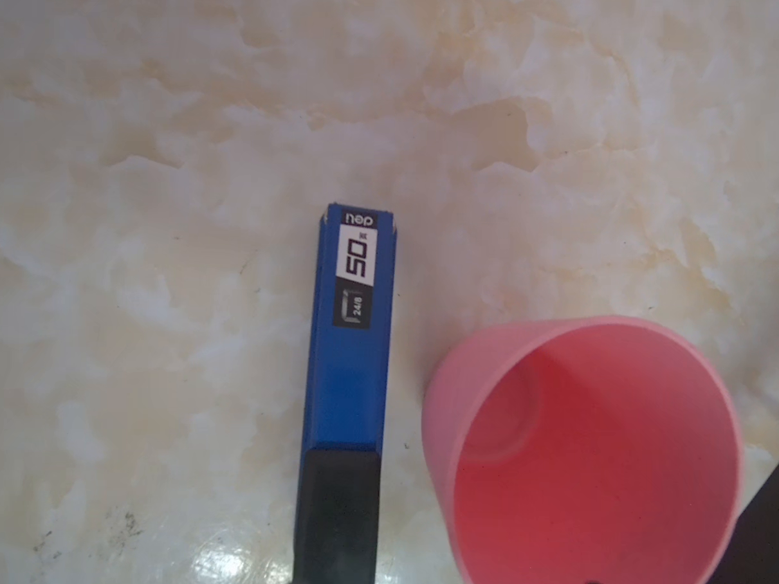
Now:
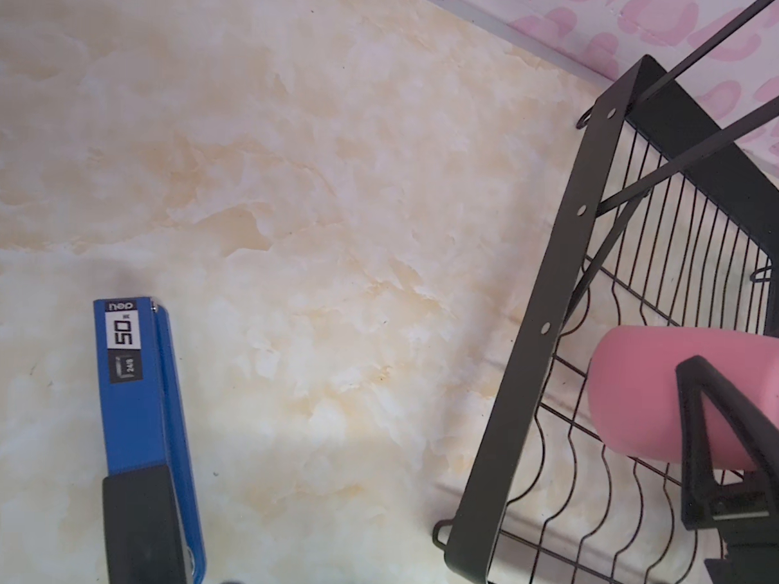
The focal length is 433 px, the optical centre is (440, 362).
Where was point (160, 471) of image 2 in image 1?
[370, 463]
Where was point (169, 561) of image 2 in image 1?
[359, 581]
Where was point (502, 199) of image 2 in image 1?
out of view
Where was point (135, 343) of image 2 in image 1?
[367, 277]
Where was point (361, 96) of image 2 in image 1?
out of view
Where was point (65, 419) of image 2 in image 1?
[267, 336]
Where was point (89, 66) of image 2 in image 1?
out of view
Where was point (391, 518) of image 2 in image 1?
hidden
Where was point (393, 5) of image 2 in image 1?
out of view
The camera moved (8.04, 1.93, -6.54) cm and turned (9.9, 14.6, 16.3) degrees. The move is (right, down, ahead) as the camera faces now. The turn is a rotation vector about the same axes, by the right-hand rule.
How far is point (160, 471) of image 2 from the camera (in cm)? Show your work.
Same point in image 1: (370, 463)
Lens distortion: small
With the camera's turn undone = (370, 463) rotated by (-9.9, -14.6, -16.3) degrees = (290, 591)
Disparity in x = 290 - 160 = 130 px
Pixels from centre = 290 - 440 = -150 px
Depth = (focal length * move right - pixels from centre * move ahead) / disparity = (433 * 8.04 - (-150) * (-6.54)) / 130 = (3481.32 - 981) / 130 = 2500.32 / 130 = 19.2 cm
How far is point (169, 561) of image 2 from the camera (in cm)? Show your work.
Same point in image 1: (359, 581)
Lens distortion: small, but non-square pixels can throw off triangulation
Depth: about 18.7 cm
